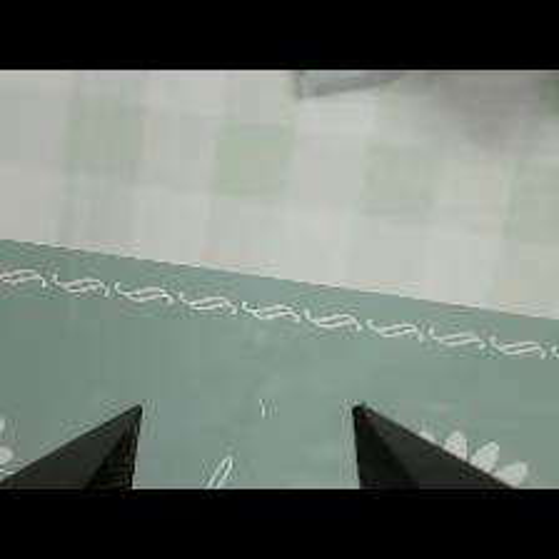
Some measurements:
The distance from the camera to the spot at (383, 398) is 33 centimetres.
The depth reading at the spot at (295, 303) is 32 centimetres.
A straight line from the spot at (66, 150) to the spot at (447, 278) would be 22 centimetres long.
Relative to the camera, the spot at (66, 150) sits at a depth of 30 centimetres.
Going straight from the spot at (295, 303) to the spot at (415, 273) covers 7 centimetres.
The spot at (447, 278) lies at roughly 32 centimetres from the camera.
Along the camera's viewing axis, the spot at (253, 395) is 33 centimetres out.
